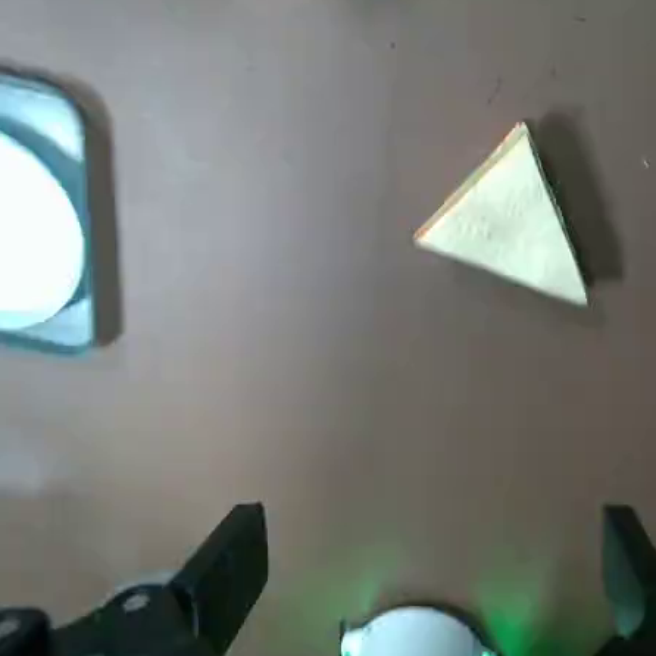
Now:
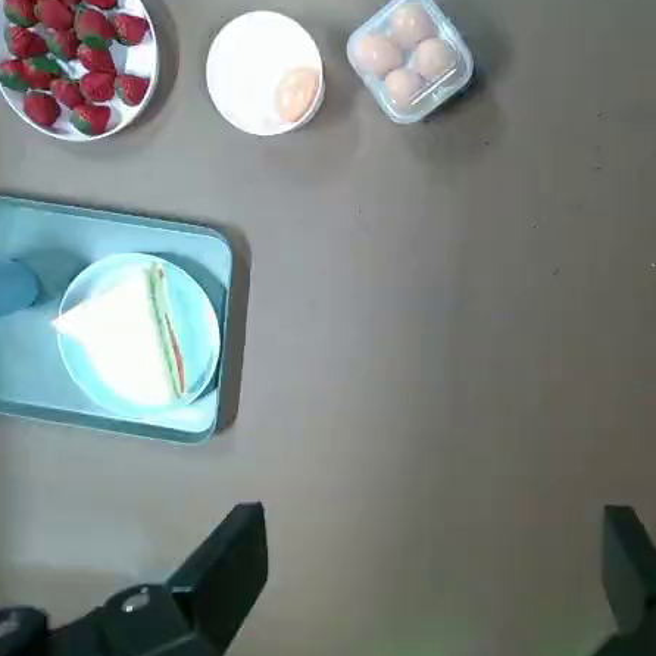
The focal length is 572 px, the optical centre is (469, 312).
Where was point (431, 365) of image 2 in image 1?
[351, 277]
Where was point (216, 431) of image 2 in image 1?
[98, 343]
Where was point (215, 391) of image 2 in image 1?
[88, 297]
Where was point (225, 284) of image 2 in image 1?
[79, 161]
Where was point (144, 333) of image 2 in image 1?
out of view
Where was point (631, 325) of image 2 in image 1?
[605, 240]
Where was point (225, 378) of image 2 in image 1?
[98, 281]
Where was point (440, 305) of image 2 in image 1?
[361, 201]
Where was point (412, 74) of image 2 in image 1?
out of view
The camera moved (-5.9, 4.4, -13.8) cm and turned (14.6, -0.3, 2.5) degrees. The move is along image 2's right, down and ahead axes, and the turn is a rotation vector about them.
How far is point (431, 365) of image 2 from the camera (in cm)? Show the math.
In image 1: (351, 277)
Lens distortion: small
With the camera's turn undone = (351, 277) rotated by (-14.6, 0.3, -2.5) degrees = (354, 429)
Disparity in x = 354 - 431 = -77 px
Pixels from centre = 354 - 469 = -115 px
Depth = (focal length * move right - pixels from centre * move ahead) / disparity = (572 * (-5.9) - (-115) * (-13.8)) / (-77) = (-3374.8 - 1587) / (-77) = -4961.8 / (-77) = 64.4 cm
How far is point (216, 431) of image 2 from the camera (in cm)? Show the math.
In image 1: (98, 343)
Lens distortion: small
With the camera's turn undone = (98, 343) rotated by (-14.6, 0.3, -2.5) degrees = (88, 512)
Disparity in x = 88 - 216 = -128 px
Pixels from centre = 88 - 469 = -381 px
Depth = (focal length * move right - pixels from centre * move ahead) / disparity = (572 * (-5.9) - (-381) * (-13.8)) / (-128) = (-3374.8 - 5257.8) / (-128) = -8632.6 / (-128) = 67.4 cm
